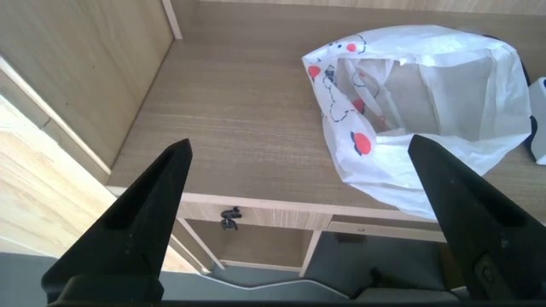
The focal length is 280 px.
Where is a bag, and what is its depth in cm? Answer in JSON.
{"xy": [425, 80], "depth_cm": 47.1}
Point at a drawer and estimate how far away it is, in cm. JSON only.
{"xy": [260, 217], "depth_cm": 46.0}
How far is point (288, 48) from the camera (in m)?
0.54
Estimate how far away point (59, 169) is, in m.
0.37
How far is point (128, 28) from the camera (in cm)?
40.9
